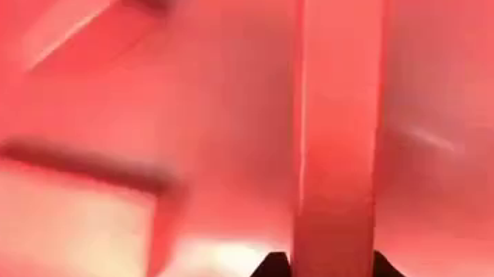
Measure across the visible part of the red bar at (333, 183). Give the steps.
Real size ≈ 1.2 cm
Edges: (298, 182), (372, 185)
Apparent size = √((372 − 298)² + (185 − 182)²) = 74 px
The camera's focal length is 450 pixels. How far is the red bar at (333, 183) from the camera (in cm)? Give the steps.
Depth = focal length × real size / apparent size = 450 × 1.2 / 74 = 7.3 cm
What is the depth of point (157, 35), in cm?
13.5
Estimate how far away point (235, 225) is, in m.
0.145
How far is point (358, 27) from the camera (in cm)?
7.1
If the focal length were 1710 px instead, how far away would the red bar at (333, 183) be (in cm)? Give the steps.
Depth = focal length × real size / apparent size = 1710 × 1.2 / 74 = 27.7 cm
